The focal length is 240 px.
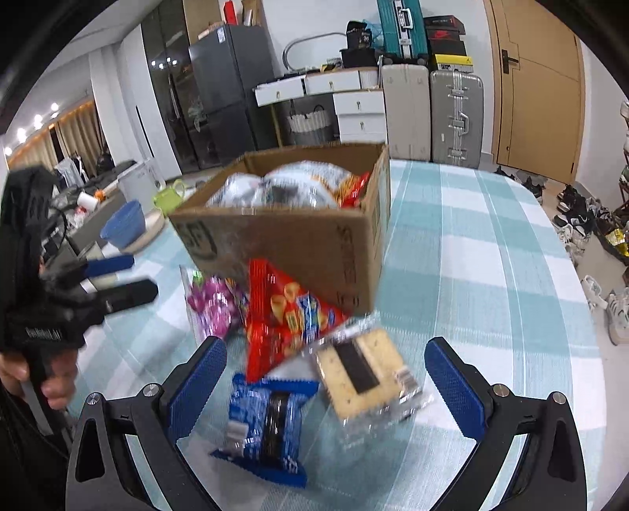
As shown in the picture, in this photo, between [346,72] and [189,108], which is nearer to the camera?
[346,72]

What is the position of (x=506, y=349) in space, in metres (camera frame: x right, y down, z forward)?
(0.168, 0.071, 0.169)

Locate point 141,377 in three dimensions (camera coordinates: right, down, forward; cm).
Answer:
(-20.8, 11.9, 19.4)

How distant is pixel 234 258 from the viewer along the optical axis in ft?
0.753

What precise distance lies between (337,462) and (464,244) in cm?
28.4

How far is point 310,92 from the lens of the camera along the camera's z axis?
144.6 centimetres

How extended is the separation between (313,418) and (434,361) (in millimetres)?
116

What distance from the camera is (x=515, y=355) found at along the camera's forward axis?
161 mm

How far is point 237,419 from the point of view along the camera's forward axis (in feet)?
0.457

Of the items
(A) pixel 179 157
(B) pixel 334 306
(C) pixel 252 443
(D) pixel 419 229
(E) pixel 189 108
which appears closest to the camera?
(C) pixel 252 443

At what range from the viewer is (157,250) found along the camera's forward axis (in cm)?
39.6

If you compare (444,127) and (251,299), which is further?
(444,127)

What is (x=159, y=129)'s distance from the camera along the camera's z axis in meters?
2.126

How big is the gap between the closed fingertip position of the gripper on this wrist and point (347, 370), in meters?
0.060

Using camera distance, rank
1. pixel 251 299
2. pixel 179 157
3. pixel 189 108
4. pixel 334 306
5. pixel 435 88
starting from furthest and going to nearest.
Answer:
pixel 179 157
pixel 189 108
pixel 435 88
pixel 334 306
pixel 251 299

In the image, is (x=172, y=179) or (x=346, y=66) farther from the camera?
(x=172, y=179)

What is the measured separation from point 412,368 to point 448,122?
1.711 meters

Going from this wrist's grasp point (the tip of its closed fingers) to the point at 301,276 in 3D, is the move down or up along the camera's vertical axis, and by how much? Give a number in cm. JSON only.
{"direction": "up", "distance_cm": 3.3}

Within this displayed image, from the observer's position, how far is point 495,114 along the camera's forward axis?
1.355 metres

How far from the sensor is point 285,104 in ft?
5.665

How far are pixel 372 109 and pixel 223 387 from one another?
1.822 metres

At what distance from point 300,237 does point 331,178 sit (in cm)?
6.3

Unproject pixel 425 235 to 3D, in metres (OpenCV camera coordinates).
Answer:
(0.132, -0.049, 0.300)

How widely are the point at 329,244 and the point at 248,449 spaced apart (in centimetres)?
15.8

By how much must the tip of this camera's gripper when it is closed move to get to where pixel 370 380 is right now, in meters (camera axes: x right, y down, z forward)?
(0.032, 0.043, 0.035)

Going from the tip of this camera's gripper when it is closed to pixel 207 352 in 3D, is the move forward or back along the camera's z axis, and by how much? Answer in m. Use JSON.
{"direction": "back", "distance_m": 0.041}

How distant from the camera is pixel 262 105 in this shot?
1.620m
